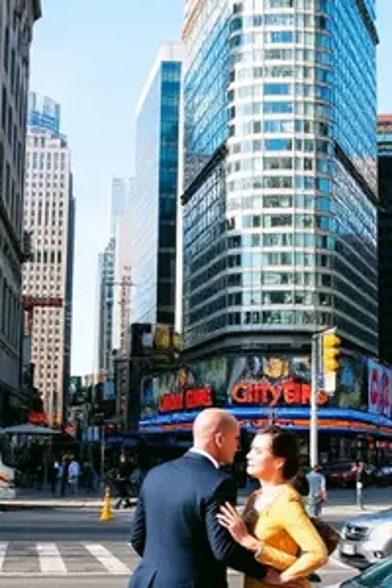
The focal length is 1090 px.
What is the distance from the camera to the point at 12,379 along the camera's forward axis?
77.9 metres

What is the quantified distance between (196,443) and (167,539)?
47 centimetres

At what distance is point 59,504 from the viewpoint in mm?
38347

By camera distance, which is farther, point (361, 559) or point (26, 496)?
point (26, 496)

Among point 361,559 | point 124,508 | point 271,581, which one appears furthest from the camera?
point 124,508

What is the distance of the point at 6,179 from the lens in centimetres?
6624

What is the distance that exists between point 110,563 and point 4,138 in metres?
48.9

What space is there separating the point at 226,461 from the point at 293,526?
457 mm

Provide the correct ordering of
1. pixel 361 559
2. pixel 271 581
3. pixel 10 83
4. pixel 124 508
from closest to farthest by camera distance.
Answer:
pixel 271 581 → pixel 361 559 → pixel 124 508 → pixel 10 83

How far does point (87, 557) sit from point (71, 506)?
1888 cm

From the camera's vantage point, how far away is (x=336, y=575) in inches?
632

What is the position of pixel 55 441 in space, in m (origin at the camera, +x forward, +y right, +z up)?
(70.85, -9.05, -9.56)

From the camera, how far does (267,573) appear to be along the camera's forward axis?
5.22 metres

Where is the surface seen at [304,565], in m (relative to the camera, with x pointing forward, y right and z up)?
(5.17, 0.52, -1.29)

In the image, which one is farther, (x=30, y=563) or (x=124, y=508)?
(x=124, y=508)

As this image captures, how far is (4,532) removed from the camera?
79.2 feet

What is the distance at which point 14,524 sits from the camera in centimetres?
2693

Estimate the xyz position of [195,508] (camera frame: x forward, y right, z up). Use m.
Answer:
(5.15, 0.00, -1.01)

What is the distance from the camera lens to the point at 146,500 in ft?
17.5

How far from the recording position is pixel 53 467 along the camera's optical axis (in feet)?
181

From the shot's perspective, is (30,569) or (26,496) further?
(26,496)

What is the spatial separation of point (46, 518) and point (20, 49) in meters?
49.9

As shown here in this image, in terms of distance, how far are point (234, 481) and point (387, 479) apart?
7252cm
